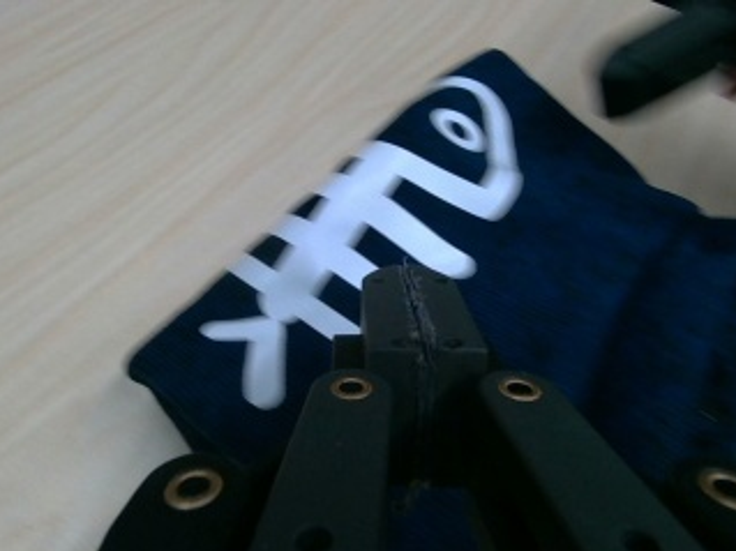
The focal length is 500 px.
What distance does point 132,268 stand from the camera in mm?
199

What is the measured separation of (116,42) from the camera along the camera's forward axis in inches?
10.75

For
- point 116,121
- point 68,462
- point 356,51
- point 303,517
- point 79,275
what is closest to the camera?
point 303,517

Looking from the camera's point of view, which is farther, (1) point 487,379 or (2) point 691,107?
(2) point 691,107

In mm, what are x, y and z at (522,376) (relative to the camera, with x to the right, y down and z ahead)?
(23, 15, 76)

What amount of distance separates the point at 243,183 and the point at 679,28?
174 mm

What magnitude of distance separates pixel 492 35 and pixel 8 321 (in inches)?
12.01

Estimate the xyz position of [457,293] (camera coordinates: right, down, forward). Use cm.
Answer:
(1.8, 0.4, 10.1)

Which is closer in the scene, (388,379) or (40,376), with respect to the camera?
(388,379)

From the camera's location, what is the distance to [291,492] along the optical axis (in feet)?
0.17

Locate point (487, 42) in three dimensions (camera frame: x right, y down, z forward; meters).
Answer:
(0.075, -0.146, 0.315)

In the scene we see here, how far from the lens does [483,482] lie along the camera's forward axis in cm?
7.2

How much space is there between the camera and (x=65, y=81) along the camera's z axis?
0.828ft

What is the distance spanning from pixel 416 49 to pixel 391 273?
0.751 feet

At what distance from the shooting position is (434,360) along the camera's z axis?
0.262 ft

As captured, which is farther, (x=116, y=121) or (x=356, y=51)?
(x=356, y=51)

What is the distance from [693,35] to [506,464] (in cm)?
15.6

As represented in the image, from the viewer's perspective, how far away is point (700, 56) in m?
0.15

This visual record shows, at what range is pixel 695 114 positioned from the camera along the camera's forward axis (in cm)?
29.7

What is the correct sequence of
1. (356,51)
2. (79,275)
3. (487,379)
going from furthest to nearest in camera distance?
1. (356,51)
2. (79,275)
3. (487,379)

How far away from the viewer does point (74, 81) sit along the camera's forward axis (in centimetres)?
25.3

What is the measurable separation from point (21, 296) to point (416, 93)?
0.699ft

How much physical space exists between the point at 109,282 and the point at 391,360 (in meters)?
0.15
